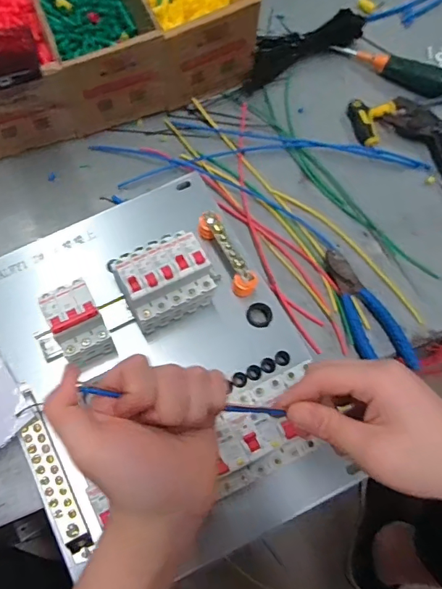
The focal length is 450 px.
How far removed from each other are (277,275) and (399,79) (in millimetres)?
362

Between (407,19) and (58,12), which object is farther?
(407,19)

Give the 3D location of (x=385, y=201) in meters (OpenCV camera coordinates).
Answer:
(0.205, -0.115, 0.639)

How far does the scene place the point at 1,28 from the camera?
1.968 feet

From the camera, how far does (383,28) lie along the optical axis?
78.3 cm

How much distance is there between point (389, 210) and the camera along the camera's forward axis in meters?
0.634

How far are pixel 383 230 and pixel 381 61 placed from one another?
0.277m

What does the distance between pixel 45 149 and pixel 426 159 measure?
513mm

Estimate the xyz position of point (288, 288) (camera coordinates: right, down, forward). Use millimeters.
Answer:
(76, -4, 564)

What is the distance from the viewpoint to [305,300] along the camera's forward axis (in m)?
0.559

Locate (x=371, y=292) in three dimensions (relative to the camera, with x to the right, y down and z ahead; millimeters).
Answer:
(171, 1, 567)

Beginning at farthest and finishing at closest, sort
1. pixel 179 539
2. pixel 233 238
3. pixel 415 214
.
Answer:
pixel 415 214 → pixel 233 238 → pixel 179 539

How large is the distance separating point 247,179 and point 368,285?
0.204 metres

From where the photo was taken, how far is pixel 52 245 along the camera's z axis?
0.537 meters

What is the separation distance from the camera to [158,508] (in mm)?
257

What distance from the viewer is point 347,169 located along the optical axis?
0.644m

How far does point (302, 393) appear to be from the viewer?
34.0 cm

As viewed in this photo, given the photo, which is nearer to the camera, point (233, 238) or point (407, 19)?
point (233, 238)

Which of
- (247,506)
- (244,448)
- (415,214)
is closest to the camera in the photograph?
(244,448)

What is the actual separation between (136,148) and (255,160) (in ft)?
0.528

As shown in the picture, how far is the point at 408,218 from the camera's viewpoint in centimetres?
63.4

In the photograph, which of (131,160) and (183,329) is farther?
(131,160)

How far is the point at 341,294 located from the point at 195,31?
362 millimetres
